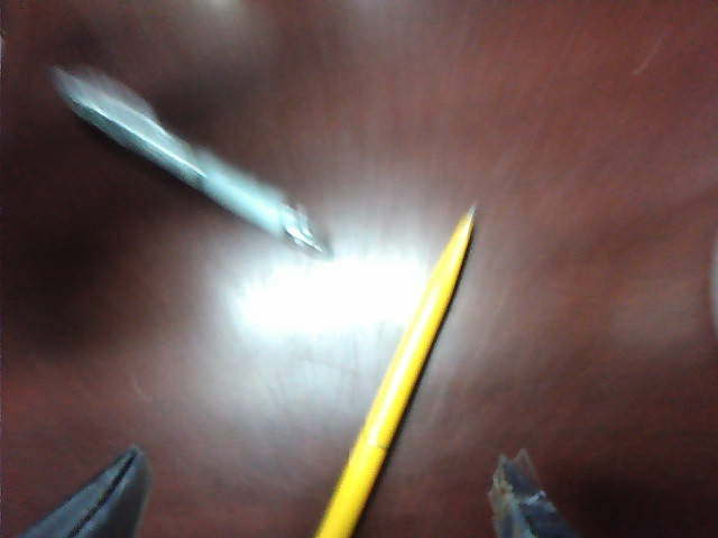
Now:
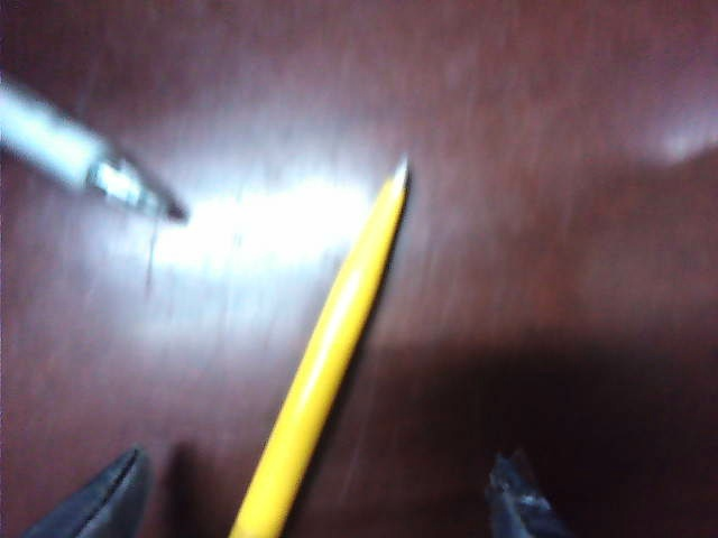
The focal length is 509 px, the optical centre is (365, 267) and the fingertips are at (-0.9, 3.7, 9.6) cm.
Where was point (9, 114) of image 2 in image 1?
[234, 184]
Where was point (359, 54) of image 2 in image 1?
[442, 149]
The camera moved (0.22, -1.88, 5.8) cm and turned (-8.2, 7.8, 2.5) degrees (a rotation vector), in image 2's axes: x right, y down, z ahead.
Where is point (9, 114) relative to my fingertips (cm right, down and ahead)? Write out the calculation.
Same point in image 1: (234, 184)
Lens distortion: small
Without the rotation = (234, 184) rotated by (8.2, -7.8, -2.5) degrees = (145, 109)
Disparity in x = 145 - 9 = 136 px
Pixels from centre = 145 - 365 = -220 px
Depth = (focal length * move right - pixels from centre * move ahead) / disparity = (509 * 0.22 - (-220) * 5.8) / 136 = (111.98 - (-1276)) / 136 = 1387.98 / 136 = 10.2 cm
Right of the camera = (x - centre x) * depth / focal length = (9 - 365) * 10.2 / 509 = -7.1 cm
Down from the camera = (y - centre y) * depth / focal length = (114 - 267) * 10.2 / 509 = -3.1 cm
Offset = (right, down, depth) - fingertips = (-7.1, -3.1, 10.2) - (-0.9, 3.7, 9.6) = (-6.2, -6.8, 0.6) cm
Between the fingers? no
